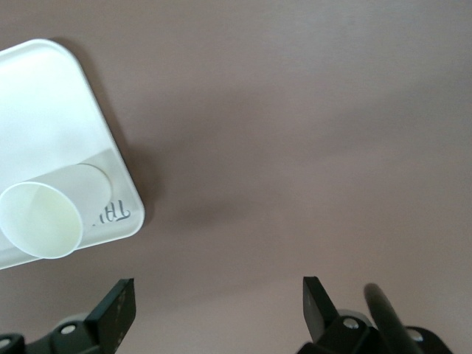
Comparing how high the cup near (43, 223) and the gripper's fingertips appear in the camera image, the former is higher.
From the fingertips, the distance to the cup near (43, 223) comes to 21.2 cm.
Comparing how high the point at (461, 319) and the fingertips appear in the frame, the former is lower.
